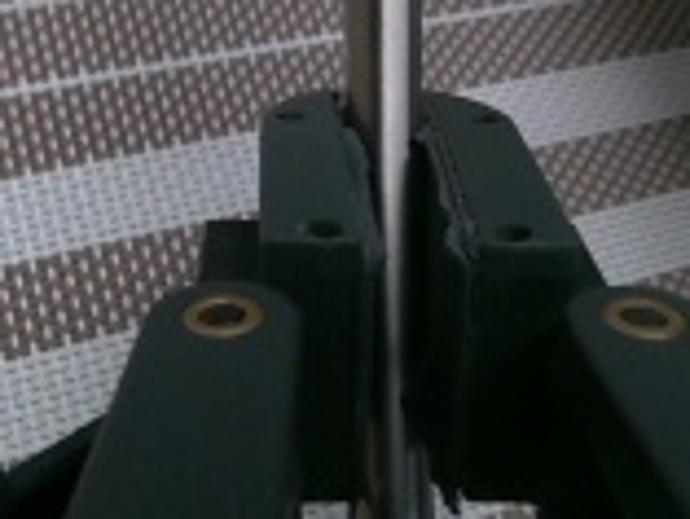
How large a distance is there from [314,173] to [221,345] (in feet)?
0.077

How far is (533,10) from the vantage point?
5.84 inches

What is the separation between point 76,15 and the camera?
0.128 meters

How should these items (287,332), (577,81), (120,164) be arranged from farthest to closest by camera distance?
(577,81) → (120,164) → (287,332)

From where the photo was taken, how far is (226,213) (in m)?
0.124

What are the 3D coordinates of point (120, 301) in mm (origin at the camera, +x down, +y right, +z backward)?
(5, -28, -117)

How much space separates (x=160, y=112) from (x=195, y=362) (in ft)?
0.212

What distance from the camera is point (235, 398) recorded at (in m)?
0.066

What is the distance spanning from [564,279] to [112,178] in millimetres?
65

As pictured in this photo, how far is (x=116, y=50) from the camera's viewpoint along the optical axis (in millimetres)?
127

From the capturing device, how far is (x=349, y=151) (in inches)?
3.73

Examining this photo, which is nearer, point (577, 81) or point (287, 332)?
point (287, 332)

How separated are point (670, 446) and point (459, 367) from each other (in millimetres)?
24

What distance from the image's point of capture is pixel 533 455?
8.5 cm

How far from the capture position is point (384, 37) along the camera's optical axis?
94 mm

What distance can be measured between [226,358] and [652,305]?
0.034 m

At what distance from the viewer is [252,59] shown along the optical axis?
0.434 feet

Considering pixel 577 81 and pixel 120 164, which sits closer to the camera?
pixel 120 164

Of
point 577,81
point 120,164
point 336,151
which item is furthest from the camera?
point 577,81

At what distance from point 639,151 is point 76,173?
0.083 m

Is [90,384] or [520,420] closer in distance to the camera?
[520,420]

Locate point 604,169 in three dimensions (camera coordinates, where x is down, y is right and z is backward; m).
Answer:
(-0.014, 0.038, -0.142)

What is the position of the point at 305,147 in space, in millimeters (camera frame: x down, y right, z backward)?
(-11, -4, -94)
